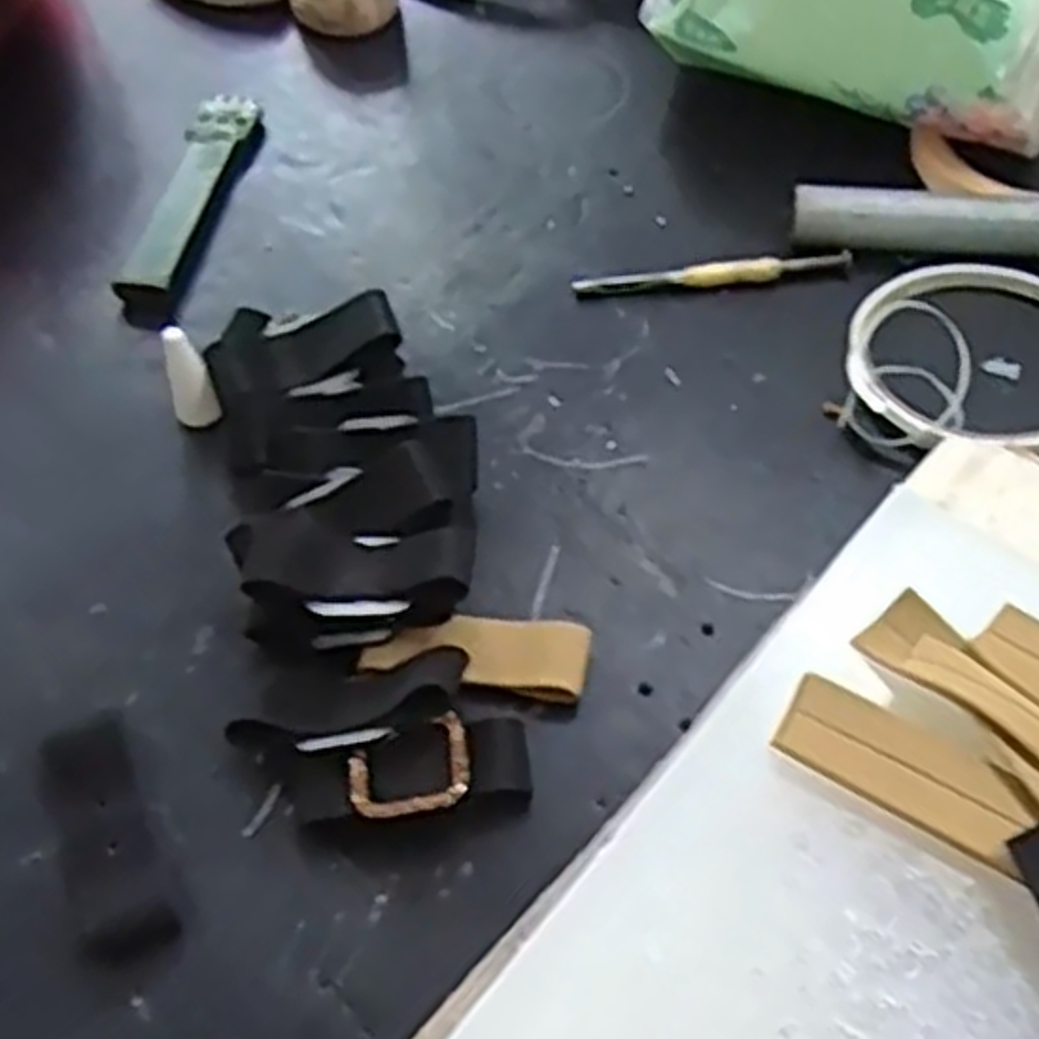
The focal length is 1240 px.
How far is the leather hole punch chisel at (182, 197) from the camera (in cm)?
44.1
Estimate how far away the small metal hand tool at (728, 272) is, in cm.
42.3
